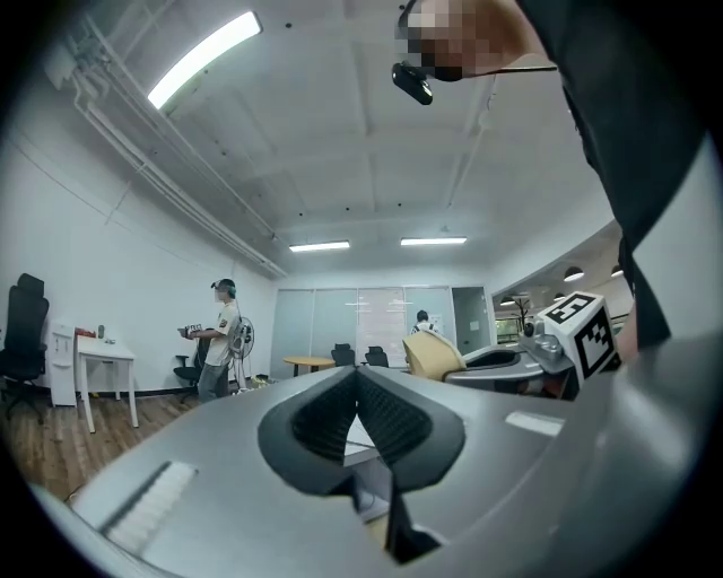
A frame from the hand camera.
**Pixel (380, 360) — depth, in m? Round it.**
around 3.6 m

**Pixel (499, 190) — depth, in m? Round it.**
around 2.8 m

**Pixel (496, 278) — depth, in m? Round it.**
around 3.9 m

